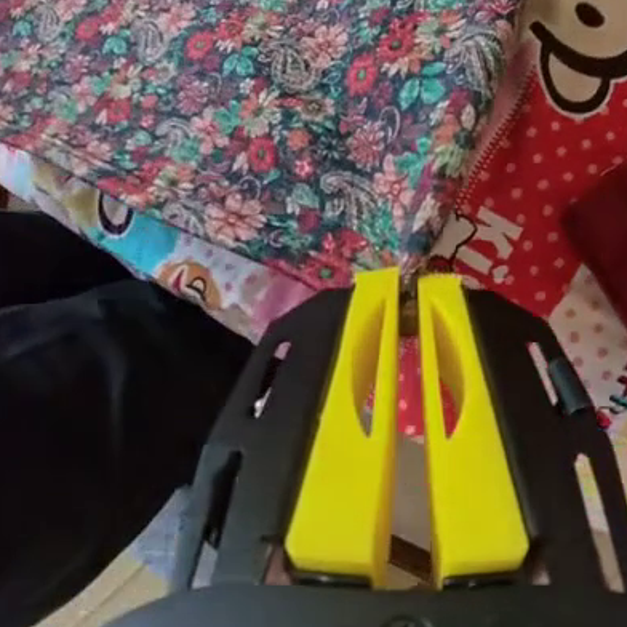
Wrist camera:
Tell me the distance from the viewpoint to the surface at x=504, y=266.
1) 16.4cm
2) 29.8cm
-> 2
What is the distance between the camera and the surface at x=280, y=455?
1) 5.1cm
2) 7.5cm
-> 2
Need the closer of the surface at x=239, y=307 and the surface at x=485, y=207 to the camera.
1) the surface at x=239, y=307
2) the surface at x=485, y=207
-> 2
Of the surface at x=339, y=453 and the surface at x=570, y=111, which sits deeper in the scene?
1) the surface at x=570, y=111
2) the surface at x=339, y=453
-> 1
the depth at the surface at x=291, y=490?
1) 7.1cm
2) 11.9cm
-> 1
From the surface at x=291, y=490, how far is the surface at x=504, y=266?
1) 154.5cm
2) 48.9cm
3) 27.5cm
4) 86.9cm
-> 3
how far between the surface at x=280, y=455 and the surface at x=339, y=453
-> 1.0cm
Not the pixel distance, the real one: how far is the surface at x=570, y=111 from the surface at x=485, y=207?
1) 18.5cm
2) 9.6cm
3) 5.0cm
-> 2
